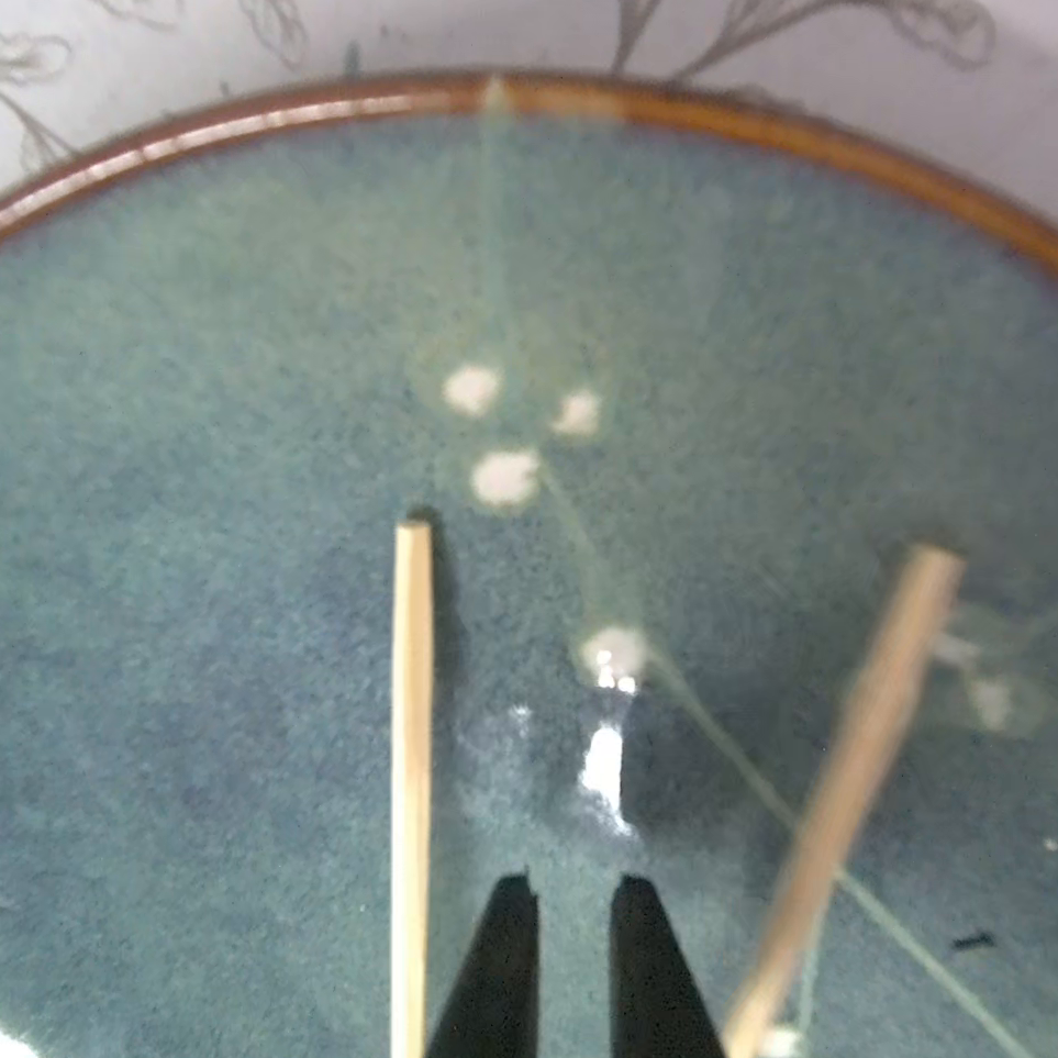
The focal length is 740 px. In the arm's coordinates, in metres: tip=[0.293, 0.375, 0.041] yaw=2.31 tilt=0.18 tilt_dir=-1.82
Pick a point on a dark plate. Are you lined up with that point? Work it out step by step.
Dark plate: at (41, 601)
Where the gripper would land: (587, 852)
Offset right in the image ~ -0.069 m
Offset up in the image ~ 0.037 m
Image right, in the arm's axes = (cos(yaw), sin(yaw)) = (cos(2.31), sin(2.31)) = (-0.674, 0.739)
Image up, in the arm's axes = (-sin(yaw), cos(yaw)) = (-0.739, -0.674)
Move = offset right * image right + offset up * image up = -0.069 * (-0.674, 0.739) + 0.037 * (-0.739, -0.674) = (0.019, -0.076) m
Target = tip + move = (0.293, 0.375) + (0.019, -0.076) = (0.312, 0.299) m
Distance to move = sqrt(0.019**2 + (-0.076)**2) = 0.078 m
Lined up (within 0.02 m)? 0.078 >= 0.02, so no
